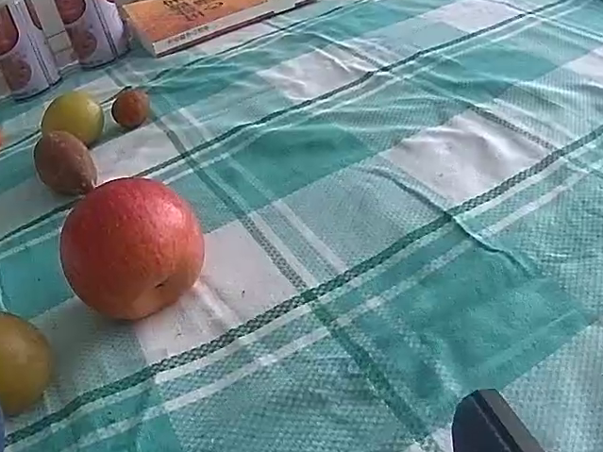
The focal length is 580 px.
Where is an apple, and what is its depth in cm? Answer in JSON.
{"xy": [134, 242], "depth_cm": 25.0}
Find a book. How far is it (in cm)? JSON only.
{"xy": [176, 20], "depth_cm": 61.5}
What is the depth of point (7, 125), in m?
0.578
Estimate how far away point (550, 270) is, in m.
0.233
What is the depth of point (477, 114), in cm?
34.8
